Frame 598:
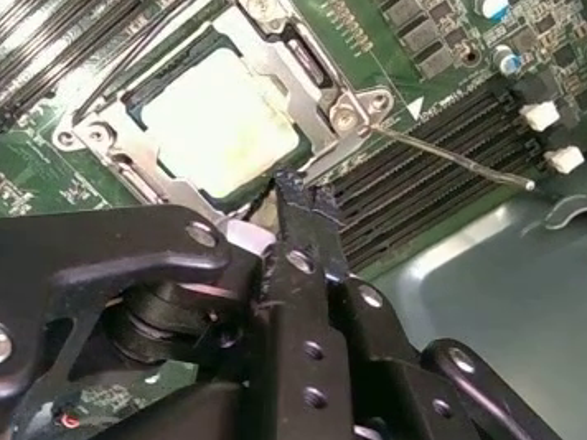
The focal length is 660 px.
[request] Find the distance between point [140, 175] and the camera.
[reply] ~9 inches
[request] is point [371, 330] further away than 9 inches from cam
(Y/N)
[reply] N
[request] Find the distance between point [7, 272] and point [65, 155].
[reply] ~6 inches
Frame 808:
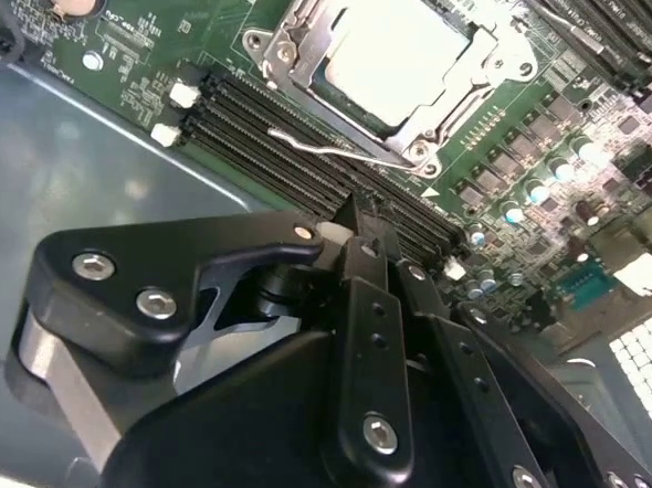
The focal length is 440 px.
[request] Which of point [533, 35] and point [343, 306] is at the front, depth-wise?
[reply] point [343, 306]
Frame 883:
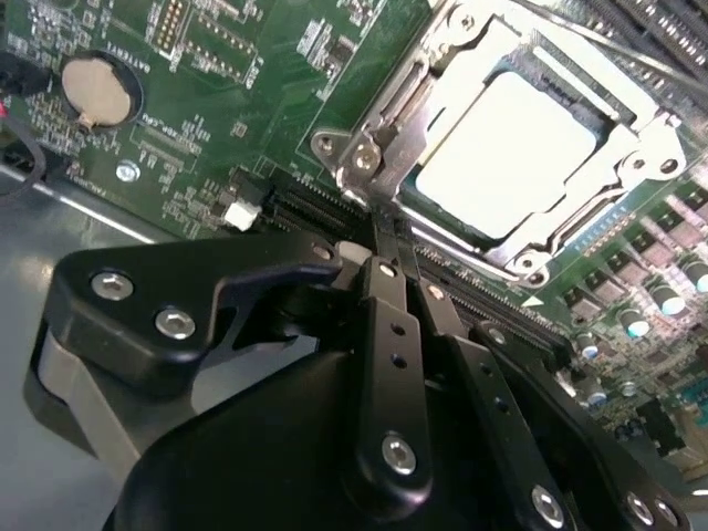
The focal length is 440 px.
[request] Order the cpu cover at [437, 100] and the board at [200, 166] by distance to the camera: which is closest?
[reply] the cpu cover
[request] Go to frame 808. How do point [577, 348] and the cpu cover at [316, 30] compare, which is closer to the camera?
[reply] the cpu cover at [316, 30]
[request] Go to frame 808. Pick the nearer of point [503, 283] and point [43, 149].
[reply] point [43, 149]
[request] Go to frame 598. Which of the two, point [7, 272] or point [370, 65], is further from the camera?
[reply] point [370, 65]
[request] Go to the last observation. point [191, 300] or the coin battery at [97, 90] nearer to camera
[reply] point [191, 300]
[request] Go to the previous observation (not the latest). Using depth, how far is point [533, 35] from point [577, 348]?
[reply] ~6 inches
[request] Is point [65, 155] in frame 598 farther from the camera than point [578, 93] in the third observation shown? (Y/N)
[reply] Y
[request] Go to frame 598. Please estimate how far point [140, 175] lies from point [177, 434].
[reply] ~6 inches
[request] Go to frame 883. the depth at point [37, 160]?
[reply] ~5 inches
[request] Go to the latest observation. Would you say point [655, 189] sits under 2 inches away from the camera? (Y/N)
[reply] N
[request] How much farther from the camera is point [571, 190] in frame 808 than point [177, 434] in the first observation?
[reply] 5 inches
